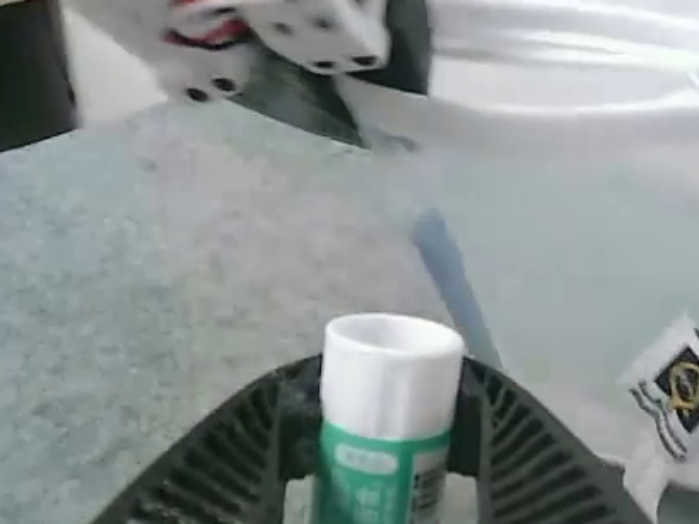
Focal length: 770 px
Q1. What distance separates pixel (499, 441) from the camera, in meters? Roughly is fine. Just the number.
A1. 0.10

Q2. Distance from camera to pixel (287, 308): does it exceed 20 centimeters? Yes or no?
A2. Yes.

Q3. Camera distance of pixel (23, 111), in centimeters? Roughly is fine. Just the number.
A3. 150

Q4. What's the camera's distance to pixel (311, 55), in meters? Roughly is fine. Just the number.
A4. 0.18

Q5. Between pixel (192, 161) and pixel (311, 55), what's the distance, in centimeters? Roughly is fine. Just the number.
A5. 38

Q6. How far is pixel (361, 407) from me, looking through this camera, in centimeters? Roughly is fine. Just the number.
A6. 11

